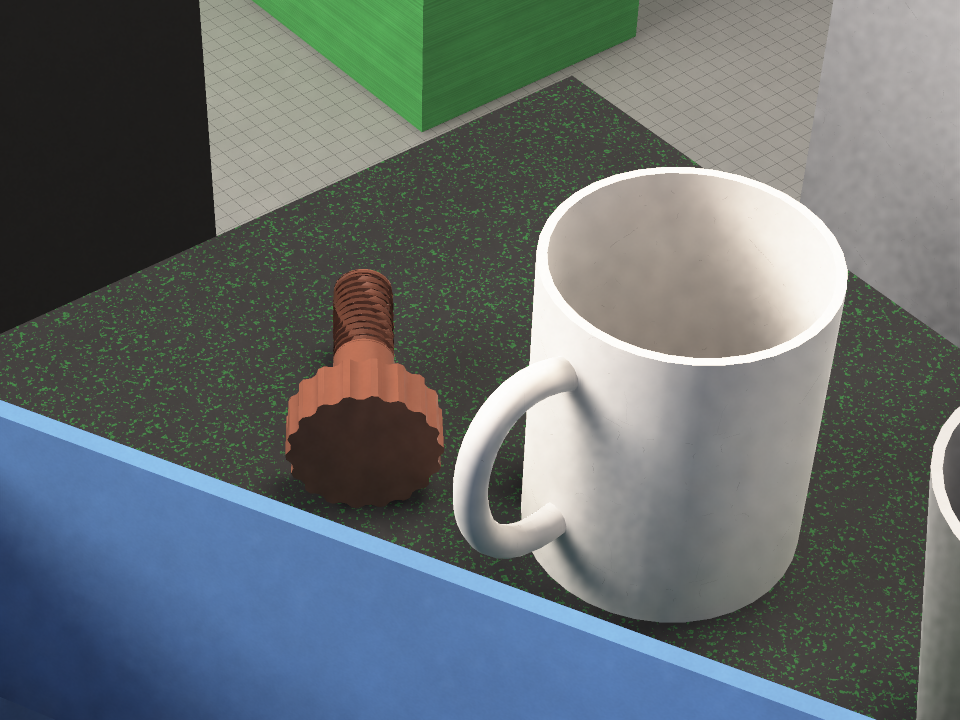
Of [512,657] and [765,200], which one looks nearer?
[512,657]

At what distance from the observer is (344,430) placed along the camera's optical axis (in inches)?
24.54

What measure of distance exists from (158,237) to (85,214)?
0.056 meters

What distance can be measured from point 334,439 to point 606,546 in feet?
0.293

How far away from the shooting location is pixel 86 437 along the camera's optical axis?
496mm

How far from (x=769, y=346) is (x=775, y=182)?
4.757 feet

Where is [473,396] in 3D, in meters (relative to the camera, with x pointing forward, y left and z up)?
(0.685, 0.002, -0.012)

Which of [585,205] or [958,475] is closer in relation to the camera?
[958,475]

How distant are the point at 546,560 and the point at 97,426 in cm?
15.5

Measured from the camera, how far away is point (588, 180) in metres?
0.773

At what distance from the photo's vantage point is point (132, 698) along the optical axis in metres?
0.555

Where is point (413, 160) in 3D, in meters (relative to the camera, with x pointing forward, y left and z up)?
(0.779, 0.025, 0.075)

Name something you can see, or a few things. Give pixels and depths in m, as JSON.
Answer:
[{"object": "mug", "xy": [655, 433], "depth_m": 0.565}]

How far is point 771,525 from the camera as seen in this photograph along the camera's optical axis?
0.602 metres

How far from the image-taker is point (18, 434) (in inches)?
19.76

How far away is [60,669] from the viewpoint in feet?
1.841

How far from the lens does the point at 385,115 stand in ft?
6.967

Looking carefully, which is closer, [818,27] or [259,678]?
[259,678]
